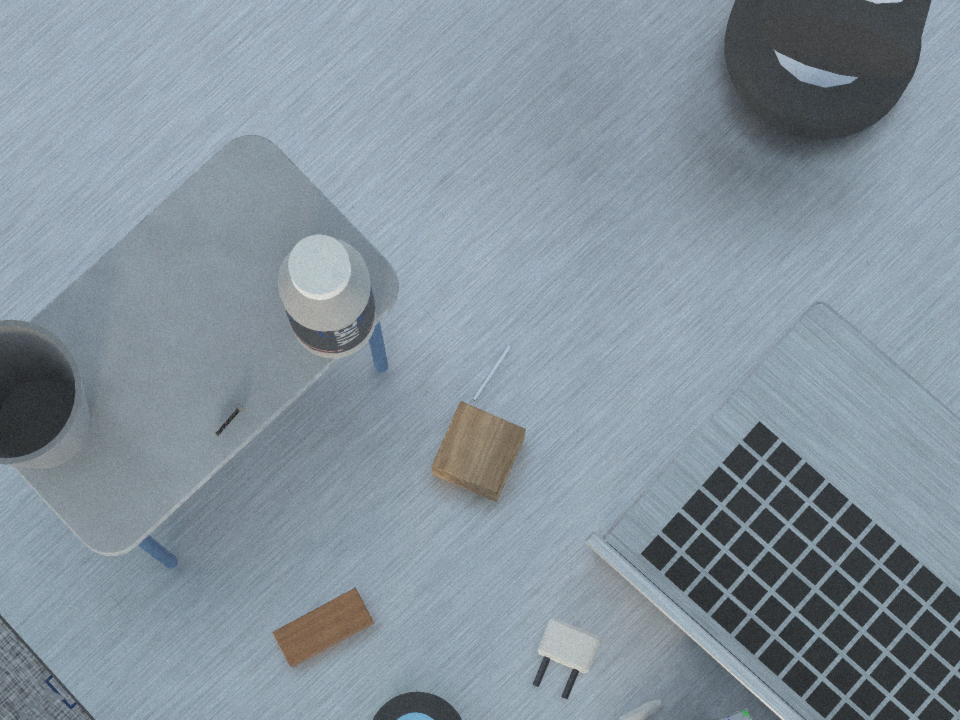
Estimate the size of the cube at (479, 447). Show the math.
Actual size ≈ 4.8 cm
Endpoints: (462, 487), (494, 415)
Apparent size = √((494 - 462)² + (487 - 415)²) = 79 px
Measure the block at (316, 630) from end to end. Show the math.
Actual size ≈ 5.6 cm
Endpoints: (282, 649), (364, 605)
Apparent size = √((364 - 282)² + (649 - 605)²) = 93 px
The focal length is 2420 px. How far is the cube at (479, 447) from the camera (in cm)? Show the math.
Depth = focal length · actual size / apparent size = 2420 · 4.8 / 79 = 147.0 cm
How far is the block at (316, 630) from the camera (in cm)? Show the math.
Depth = focal length · actual size / apparent size = 2420 · 5.6 / 93 = 145.7 cm
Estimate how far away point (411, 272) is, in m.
1.529
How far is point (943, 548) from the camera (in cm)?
148.8
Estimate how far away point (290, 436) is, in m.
1.511
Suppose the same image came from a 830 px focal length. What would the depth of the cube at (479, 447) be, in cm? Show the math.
Depth = focal length · actual size / apparent size = 830 · 4.8 / 79 = 50.4 cm
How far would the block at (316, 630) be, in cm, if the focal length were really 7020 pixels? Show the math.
Depth = focal length · actual size / apparent size = 7020 · 5.6 / 93 = 422.7 cm
